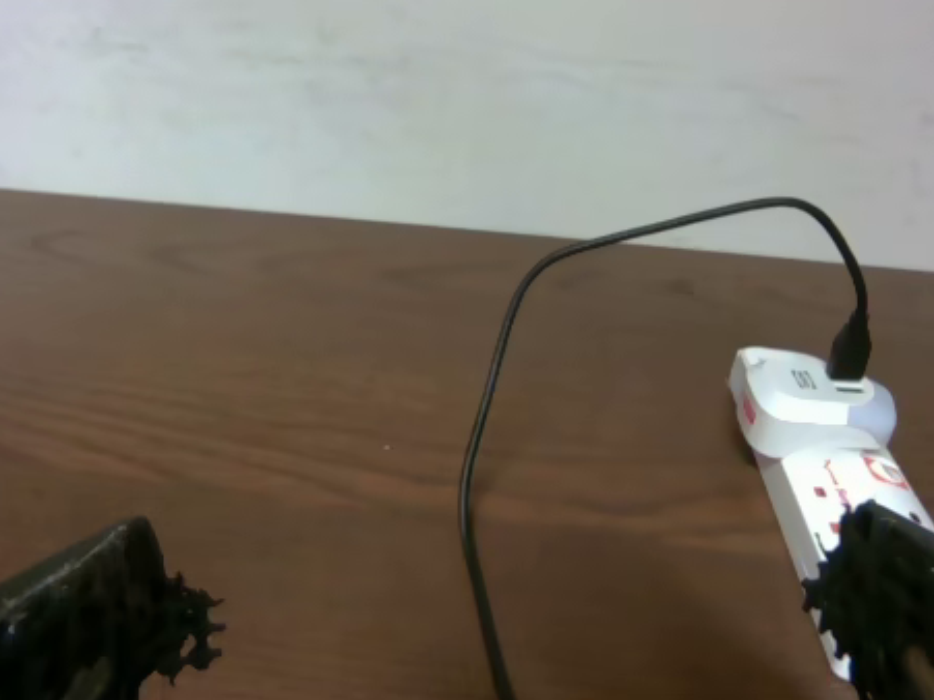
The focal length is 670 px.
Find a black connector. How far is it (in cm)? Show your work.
Location: (852, 346)
Edge pixels: (844, 380), (859, 311)
Size in the image = √((859 − 844)² + (380 − 311)²) = 71 px
Real size ≈ 3.5 cm
Depth = focal length × real size ÷ size in the image = 670 × 3.5 ÷ 71 = 33.0 cm
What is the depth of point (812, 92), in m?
0.534
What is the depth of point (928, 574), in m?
0.073
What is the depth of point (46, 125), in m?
0.617
